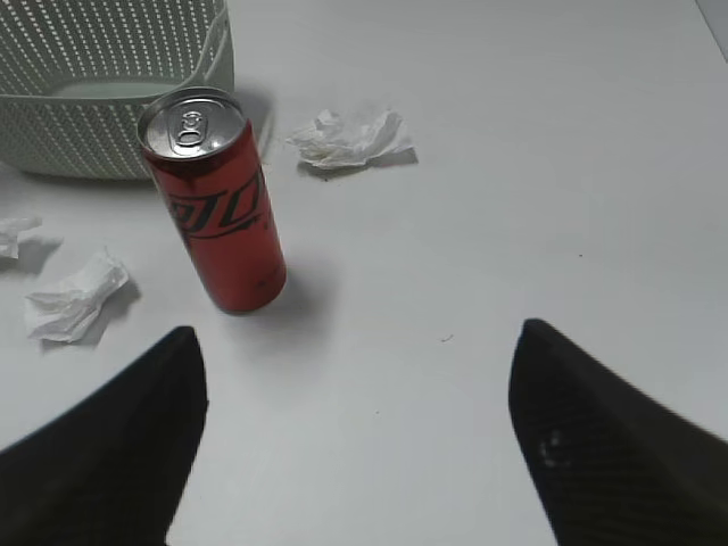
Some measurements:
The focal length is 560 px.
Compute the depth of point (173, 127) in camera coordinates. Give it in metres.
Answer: 0.284
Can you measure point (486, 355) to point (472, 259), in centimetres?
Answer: 7.6
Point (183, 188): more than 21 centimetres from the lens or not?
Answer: yes
